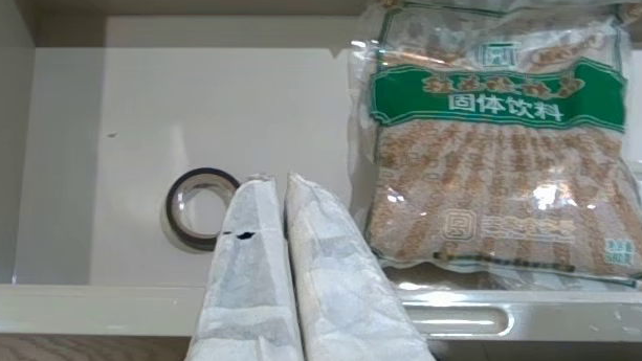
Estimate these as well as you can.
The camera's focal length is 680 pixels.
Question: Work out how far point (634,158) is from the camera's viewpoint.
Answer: 60.4 cm, roughly.

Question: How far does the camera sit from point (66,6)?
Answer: 57.9 cm from the camera.

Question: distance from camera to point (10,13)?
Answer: Somewhere near 51.1 cm.

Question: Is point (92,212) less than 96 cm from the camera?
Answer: yep

